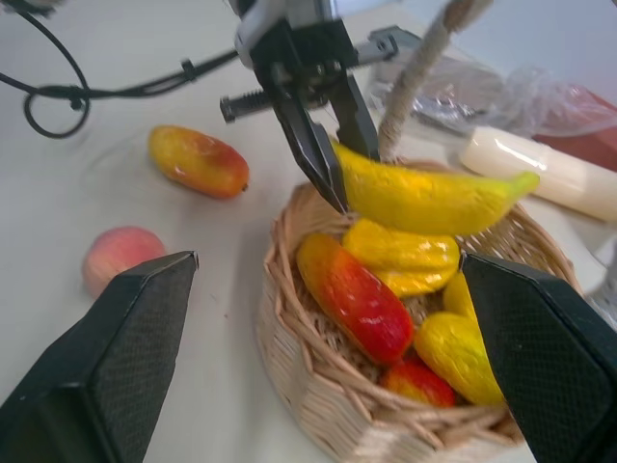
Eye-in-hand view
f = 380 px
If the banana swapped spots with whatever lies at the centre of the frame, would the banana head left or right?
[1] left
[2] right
[1] left

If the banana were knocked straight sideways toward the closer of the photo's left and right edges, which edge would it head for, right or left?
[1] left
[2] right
[2] right

